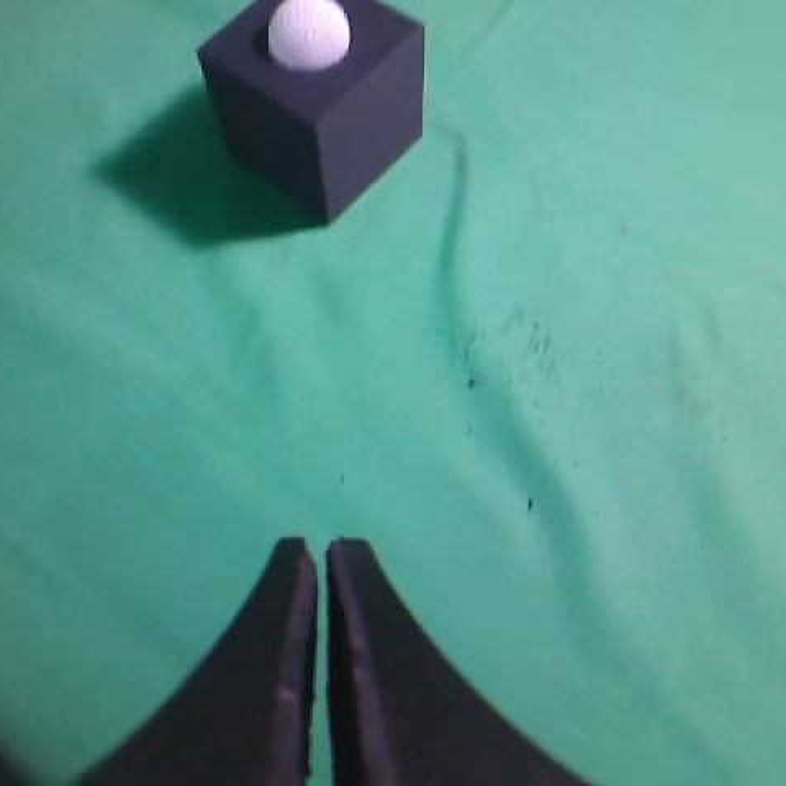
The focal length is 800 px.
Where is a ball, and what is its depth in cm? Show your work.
Location: (310, 33)
Edges: (267, 36), (349, 36)
Apparent size = 349 - 267 = 82 px
True size: about 3.9 cm
Distance from the camera = focal length * true size / apparent size = 800 * 3.9 / 82 = 38.0 cm
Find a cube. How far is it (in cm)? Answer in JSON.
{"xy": [334, 115], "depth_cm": 38.0}
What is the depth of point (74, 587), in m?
0.368
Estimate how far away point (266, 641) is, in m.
0.087
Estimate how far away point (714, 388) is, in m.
0.382
